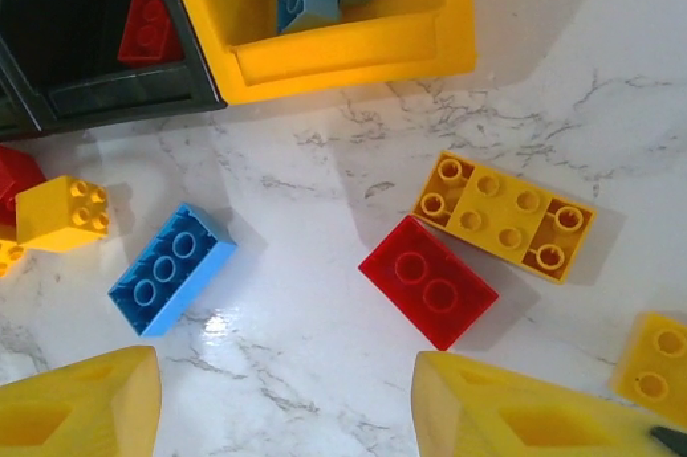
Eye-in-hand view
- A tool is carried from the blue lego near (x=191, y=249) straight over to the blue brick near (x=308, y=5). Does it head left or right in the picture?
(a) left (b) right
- b
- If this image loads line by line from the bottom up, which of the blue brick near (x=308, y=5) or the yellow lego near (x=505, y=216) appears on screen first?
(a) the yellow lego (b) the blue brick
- a
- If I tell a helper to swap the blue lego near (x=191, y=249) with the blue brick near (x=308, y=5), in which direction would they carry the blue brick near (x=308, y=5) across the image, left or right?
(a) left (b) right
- a
